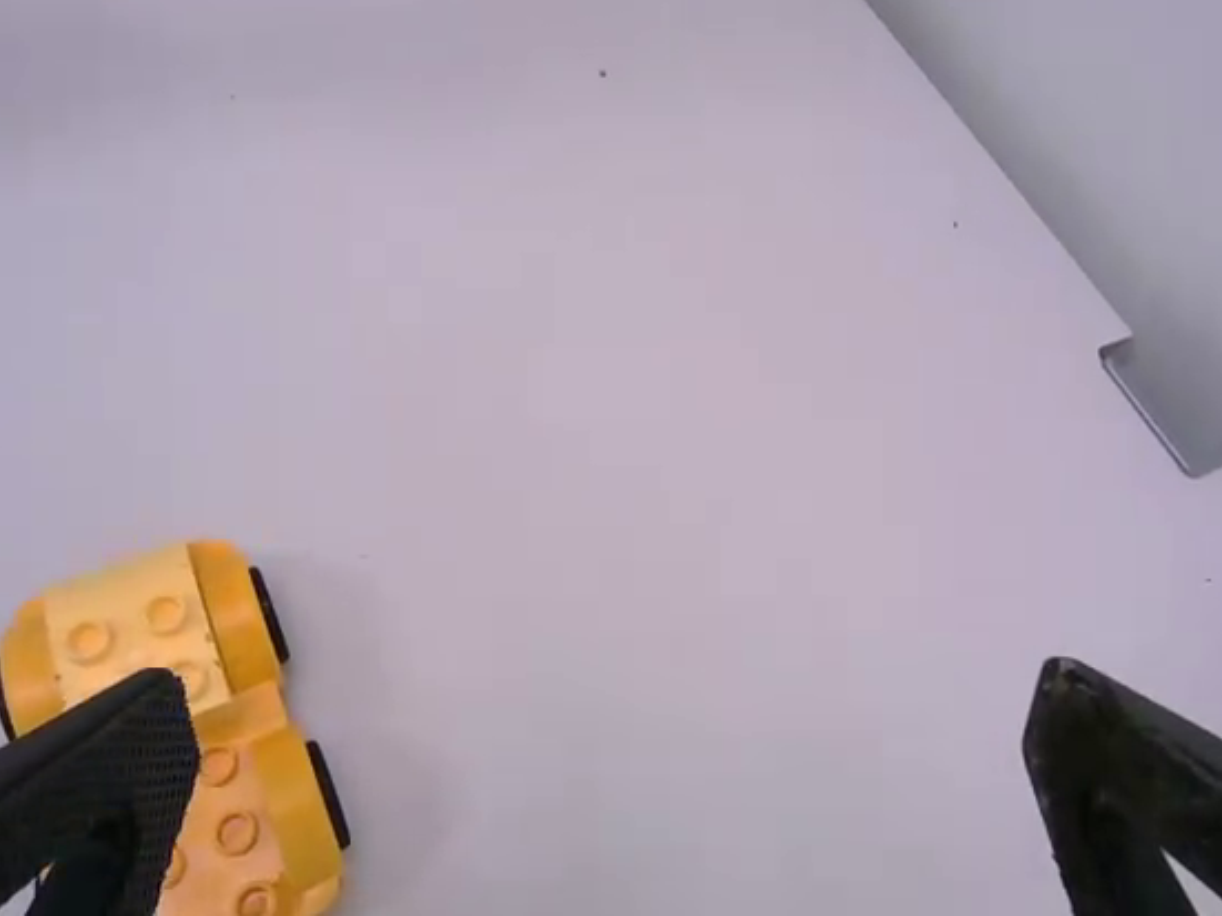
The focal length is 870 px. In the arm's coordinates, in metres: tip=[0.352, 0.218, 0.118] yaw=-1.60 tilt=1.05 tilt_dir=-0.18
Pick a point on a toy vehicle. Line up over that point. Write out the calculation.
Toy vehicle: pixel (233, 761)
Spot straight below the gripper: (463, 853)
Offset right in the picture ~ -0.056 m
Offset up in the picture ~ 0.015 m
Picture right, in the arm's axes = (cos(yaw), sin(yaw)) = (cos(-1.60), sin(-1.60)) = (-0.029, -1.000)
Picture up, in the arm's axes = (-sin(yaw), cos(yaw)) = (1.000, -0.029)
Move = offset right * picture right + offset up * picture up = -0.056 * (-0.029, -1.000) + 0.015 * (1.000, -0.029) = (0.017, 0.056) m
New position = tip + move = (0.352, 0.218) + (0.017, 0.056) = (0.369, 0.274) m
Length of the move = sqrt(0.017**2 + 0.056**2) = 0.059 m
Lined up before the move (within 0.02 m)? 0.059 >= 0.02, so no
